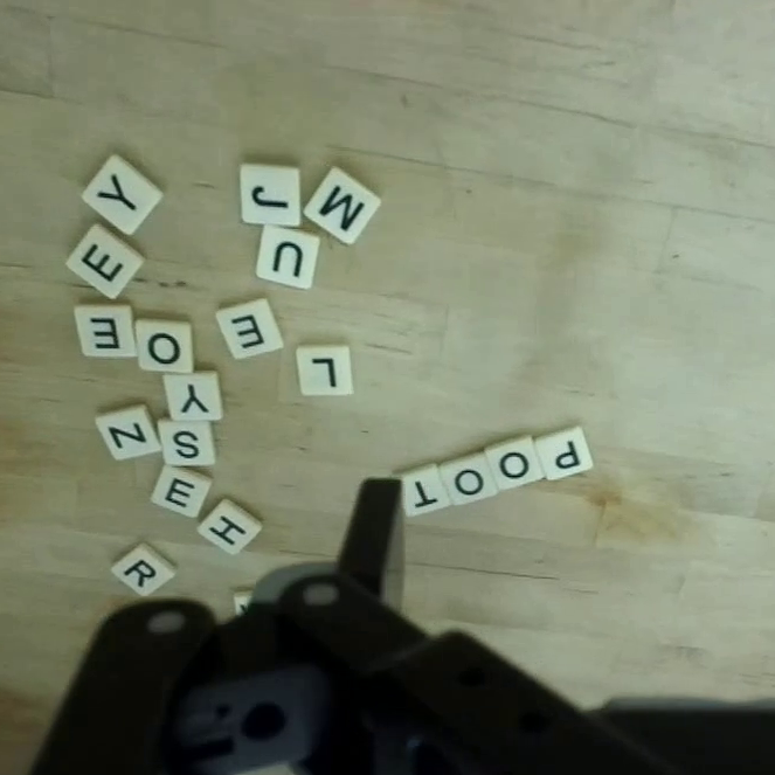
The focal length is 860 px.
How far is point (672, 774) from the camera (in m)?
0.07
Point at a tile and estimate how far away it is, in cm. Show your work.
Position in the image: (120, 194)
Edges: (104, 217), (140, 172)
Apparent span = √((140 − 104)² + (217 − 172)²) = 58 px
Real span ≈ 1.9 cm
Distance = focal length × real span / apparent span = 860 × 1.9 / 58 = 28.2 cm
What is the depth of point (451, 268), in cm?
29.1
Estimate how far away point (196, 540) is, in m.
0.34
